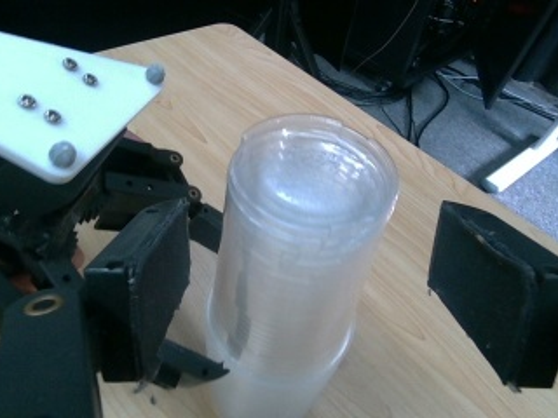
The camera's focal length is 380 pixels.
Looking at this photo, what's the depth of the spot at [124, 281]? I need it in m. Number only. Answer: 0.065
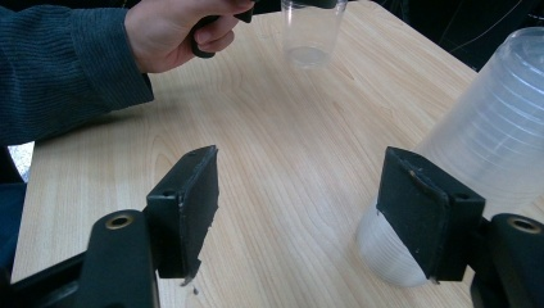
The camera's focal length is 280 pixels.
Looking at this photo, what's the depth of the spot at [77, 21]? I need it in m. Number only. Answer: 0.246
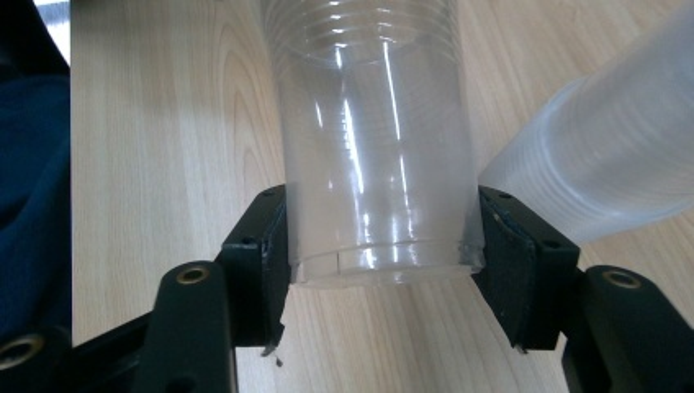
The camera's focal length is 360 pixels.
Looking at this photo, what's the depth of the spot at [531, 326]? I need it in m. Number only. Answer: 0.073
